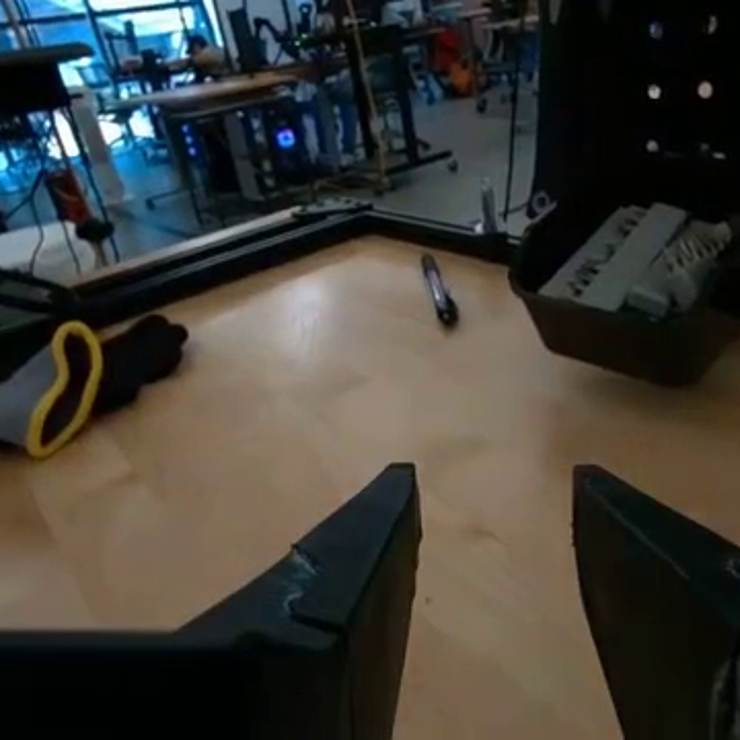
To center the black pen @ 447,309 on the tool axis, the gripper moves 0.1 cm left and 5.7 cm down.
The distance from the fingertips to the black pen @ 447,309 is 32.6 cm.
